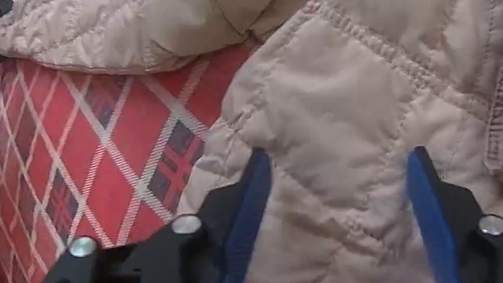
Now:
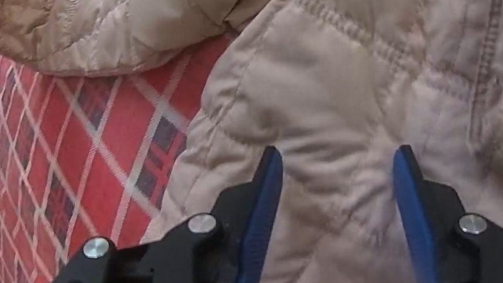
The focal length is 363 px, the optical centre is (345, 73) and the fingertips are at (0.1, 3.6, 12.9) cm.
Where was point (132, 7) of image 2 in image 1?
[150, 9]
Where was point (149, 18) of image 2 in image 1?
[170, 23]
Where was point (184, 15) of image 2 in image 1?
[207, 22]
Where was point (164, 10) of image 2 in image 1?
[186, 17]
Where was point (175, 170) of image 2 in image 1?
[194, 176]
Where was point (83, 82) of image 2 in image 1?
[91, 79]
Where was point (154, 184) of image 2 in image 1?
[167, 188]
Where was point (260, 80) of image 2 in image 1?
[281, 89]
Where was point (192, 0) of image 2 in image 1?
[217, 8]
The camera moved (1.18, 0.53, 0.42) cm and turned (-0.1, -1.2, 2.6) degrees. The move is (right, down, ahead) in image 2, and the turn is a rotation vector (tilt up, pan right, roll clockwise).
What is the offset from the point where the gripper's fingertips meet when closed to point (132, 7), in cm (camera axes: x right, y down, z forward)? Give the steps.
Match in image 1: (150, 9)
Lens distortion: too large to triangulate
Depth by eye ≈ 15.5 cm
Right of the camera ≈ -10.5 cm
Down from the camera ≈ -3.3 cm
From the fingertips = (right, down, depth) - fingertips = (-10.5, -3.3, 15.5) - (0.1, 3.6, 12.9) = (-10.6, -6.9, 2.6) cm
Between the fingers? no
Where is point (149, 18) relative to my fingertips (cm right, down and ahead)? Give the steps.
Match in image 1: (170, 23)
Lens distortion: too large to triangulate
Depth by eye ≈ 14.8 cm
Right of the camera ≈ -9.1 cm
Down from the camera ≈ -2.5 cm
From the fingertips = (right, down, depth) - fingertips = (-9.1, -2.5, 14.8) - (0.1, 3.6, 12.9) = (-9.2, -6.1, 1.9) cm
Between the fingers? no
